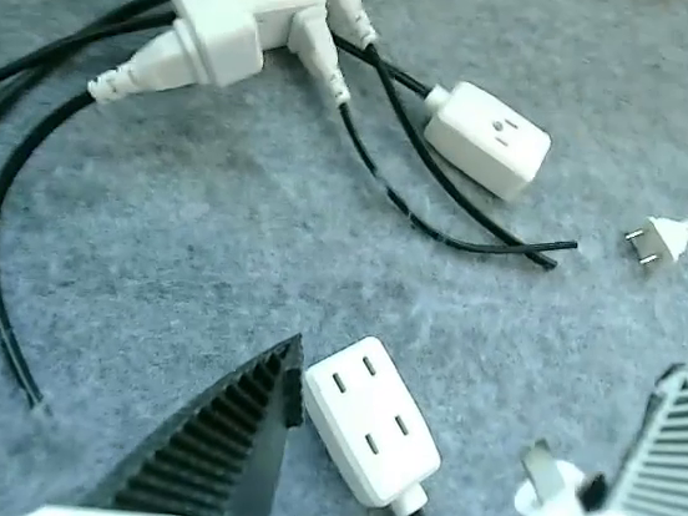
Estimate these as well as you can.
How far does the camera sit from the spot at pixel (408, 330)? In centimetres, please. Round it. About 22 centimetres
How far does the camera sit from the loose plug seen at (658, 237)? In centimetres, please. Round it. About 26 centimetres
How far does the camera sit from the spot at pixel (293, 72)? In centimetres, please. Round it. About 26 centimetres
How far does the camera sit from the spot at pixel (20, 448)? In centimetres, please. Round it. About 17 centimetres
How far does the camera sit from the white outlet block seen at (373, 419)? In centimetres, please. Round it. About 18 centimetres
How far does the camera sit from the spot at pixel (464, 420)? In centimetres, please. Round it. About 21 centimetres
